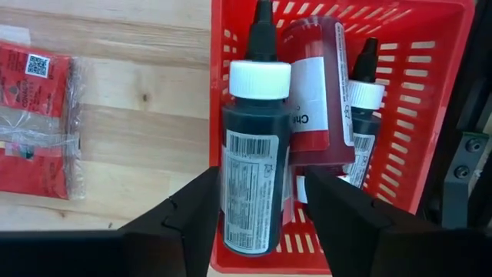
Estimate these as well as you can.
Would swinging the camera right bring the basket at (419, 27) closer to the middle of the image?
Yes.

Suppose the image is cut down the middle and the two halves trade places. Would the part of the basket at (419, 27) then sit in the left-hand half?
Yes.

